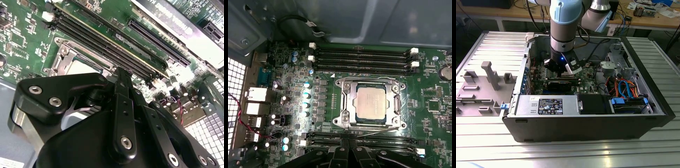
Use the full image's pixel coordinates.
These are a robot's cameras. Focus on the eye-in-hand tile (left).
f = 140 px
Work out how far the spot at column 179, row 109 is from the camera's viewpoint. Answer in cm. 20.9
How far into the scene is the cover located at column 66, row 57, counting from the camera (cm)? 17.6
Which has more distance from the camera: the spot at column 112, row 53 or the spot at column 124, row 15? spot at column 112, row 53
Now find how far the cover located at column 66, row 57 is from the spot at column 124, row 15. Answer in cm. 8.7
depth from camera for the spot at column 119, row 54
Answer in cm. 17.1
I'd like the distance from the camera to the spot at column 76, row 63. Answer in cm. 17.9
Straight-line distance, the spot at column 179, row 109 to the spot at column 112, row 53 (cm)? 13.2
